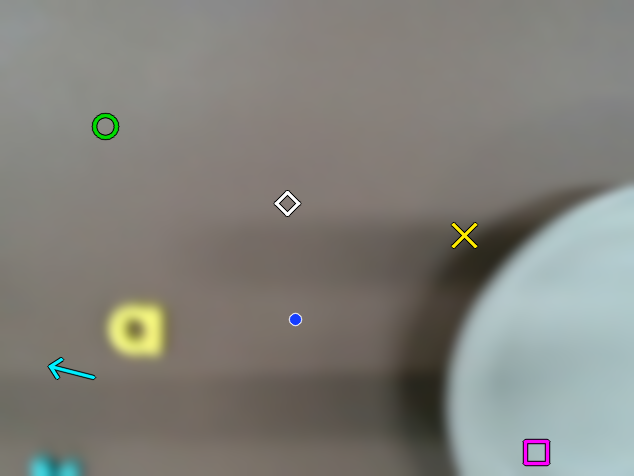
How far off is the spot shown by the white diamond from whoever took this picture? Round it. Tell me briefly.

Around 11 inches.

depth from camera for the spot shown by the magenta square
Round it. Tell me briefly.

That's 12 inches.

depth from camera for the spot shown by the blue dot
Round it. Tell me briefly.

11 inches from the camera.

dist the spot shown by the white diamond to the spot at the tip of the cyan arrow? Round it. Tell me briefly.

Looks like 6 inches.

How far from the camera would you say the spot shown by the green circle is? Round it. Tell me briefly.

Roughly 10 inches.

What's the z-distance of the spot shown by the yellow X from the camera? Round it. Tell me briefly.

About 11 inches from the camera.

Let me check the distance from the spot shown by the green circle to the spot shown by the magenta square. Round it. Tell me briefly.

Roughly 11 inches.

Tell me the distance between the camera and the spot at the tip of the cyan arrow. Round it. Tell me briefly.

About 11 inches from the camera.

